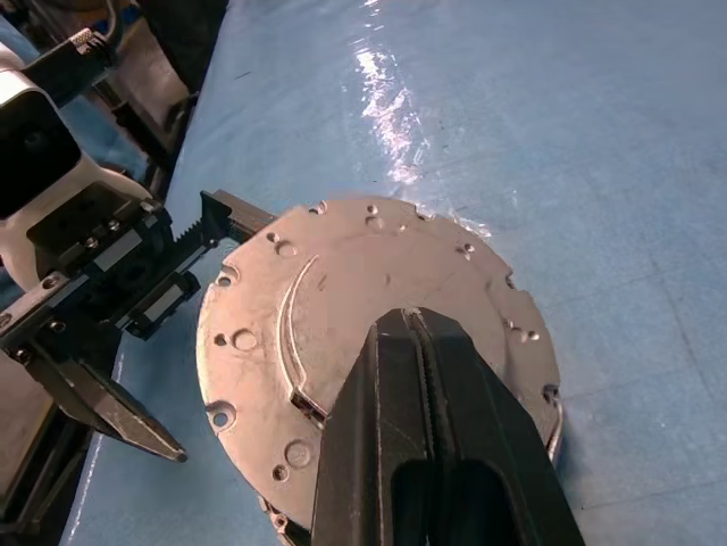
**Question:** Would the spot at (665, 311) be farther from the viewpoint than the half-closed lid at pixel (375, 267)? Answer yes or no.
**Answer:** Yes

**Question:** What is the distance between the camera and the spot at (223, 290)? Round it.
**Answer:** 11cm

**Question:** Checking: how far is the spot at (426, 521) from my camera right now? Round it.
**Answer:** 6cm

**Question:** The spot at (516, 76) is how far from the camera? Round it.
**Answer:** 28cm

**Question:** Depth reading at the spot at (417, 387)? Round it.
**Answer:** 7cm

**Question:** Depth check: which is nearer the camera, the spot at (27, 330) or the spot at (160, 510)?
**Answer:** The spot at (27, 330)

